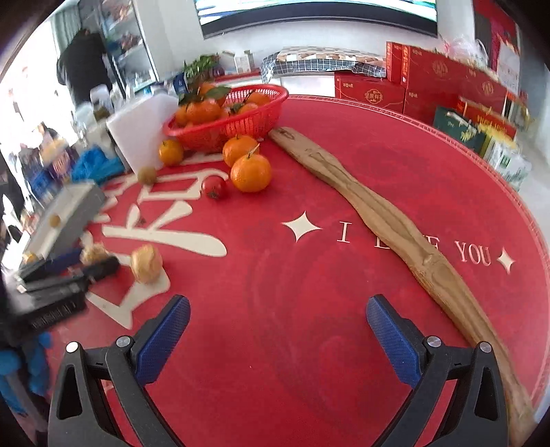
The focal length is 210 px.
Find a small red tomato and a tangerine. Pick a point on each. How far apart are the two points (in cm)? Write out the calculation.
Small red tomato: pixel (215, 186), depth: about 17.3 cm
Tangerine: pixel (239, 145), depth: about 19.0 cm
Gap across the image: about 4.9 cm
Depth gap = 19.0 - 17.3 = 1.7 cm
Total distance = sqrt(gap across the image^2 + depth gap^2) = sqrt(4.9^2 + 1.7^2) = 5.2 cm
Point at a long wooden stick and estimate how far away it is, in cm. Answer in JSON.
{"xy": [430, 267], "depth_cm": 10.9}
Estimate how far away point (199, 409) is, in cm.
8.6
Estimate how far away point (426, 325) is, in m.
0.10
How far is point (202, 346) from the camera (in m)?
0.11
